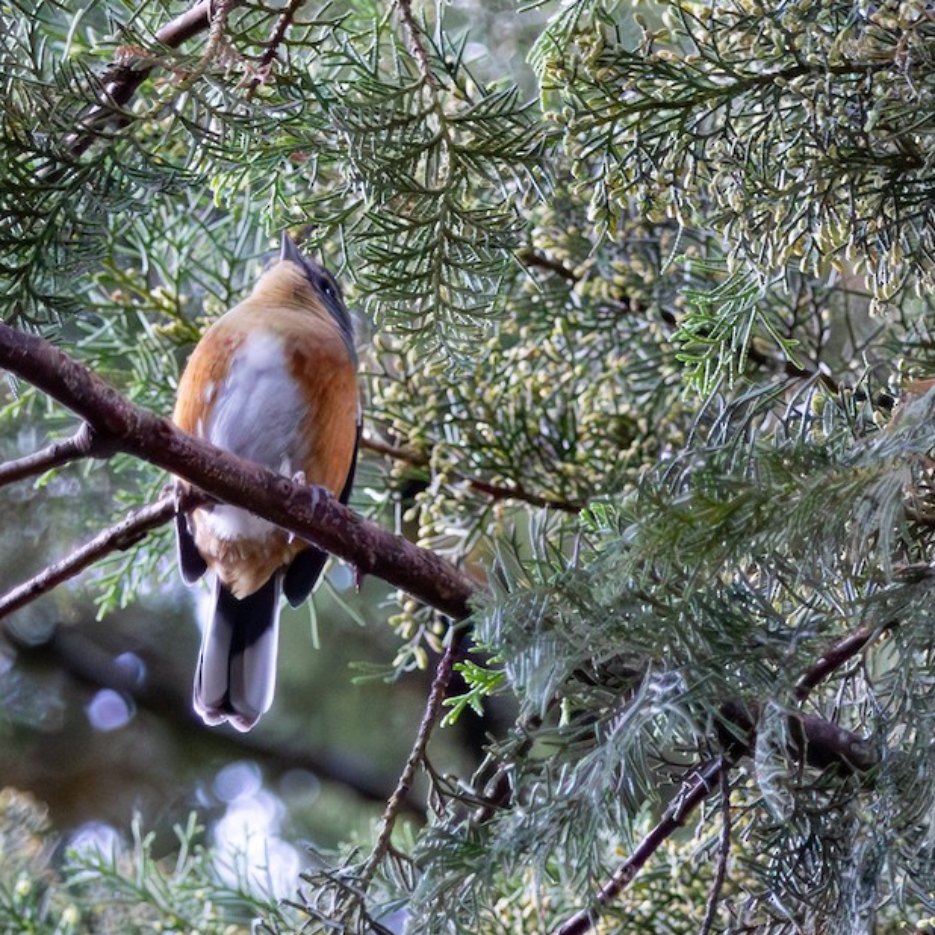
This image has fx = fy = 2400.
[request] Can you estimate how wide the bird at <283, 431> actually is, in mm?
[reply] Around 53 mm across.
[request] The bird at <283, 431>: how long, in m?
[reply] Around 0.135 m, longest side.
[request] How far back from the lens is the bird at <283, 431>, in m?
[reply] Depth: 0.668 m.
